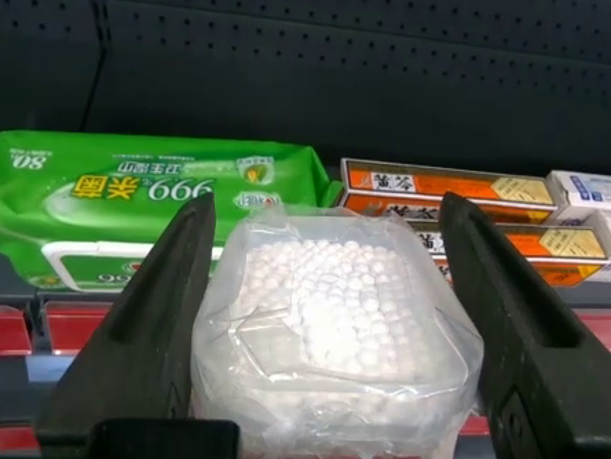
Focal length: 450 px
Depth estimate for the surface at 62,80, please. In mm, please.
Estimated at 424 mm.
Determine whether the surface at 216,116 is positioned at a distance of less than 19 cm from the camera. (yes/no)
No.
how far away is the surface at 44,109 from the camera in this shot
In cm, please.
Approximately 40.0 cm.
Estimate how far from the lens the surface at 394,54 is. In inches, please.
Somewhere near 20.1 in.
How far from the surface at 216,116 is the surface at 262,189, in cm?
About 20.7 cm.
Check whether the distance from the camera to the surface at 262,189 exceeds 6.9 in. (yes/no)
Yes.
